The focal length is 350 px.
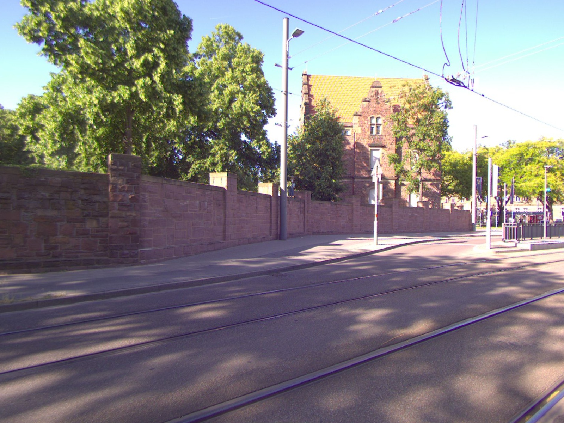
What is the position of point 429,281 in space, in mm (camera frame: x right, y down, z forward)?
(3431, 1570, 8029)

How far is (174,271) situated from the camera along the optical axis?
321 inches

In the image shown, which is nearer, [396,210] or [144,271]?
[144,271]

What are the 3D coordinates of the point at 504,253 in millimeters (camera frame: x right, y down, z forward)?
(9219, 1660, 14248)

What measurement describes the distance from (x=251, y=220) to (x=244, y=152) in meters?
21.3

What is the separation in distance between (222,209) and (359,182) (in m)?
32.9

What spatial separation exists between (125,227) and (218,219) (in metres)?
4.06

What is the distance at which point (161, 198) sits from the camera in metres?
9.94

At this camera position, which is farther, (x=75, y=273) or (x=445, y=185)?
(x=445, y=185)

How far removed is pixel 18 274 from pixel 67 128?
11862 millimetres

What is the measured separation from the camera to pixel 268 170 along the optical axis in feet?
112

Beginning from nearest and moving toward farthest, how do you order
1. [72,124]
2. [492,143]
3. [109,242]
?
[109,242], [72,124], [492,143]

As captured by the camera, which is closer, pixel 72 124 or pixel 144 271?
pixel 144 271

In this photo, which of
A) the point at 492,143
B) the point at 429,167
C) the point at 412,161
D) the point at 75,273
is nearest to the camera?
the point at 75,273

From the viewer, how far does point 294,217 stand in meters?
20.1

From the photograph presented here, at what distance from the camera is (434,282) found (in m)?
7.98

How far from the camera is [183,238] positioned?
10.9 m

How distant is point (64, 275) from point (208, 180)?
638 cm

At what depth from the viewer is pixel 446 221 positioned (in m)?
33.5

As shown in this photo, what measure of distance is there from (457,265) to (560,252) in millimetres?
7557

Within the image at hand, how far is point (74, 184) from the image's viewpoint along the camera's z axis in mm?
8451

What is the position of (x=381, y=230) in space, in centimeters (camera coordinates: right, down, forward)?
(770, 139, 2659)

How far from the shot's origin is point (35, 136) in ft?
56.4
